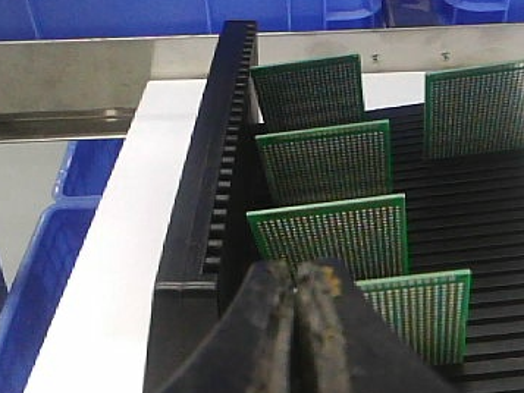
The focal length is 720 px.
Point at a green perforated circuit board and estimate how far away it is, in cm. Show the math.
Pixel: (328, 163)
Endpoints: (265, 171), (389, 156)
Span in pixels = √((389 − 265)² + (171 − 156)²) = 125 px
Actual span ≈ 5.9 cm
Depth = focal length × actual span / span in pixels = 720 × 5.9 / 125 = 34.0 cm
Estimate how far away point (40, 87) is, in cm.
60.0
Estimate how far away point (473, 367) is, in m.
0.281
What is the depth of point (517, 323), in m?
0.301
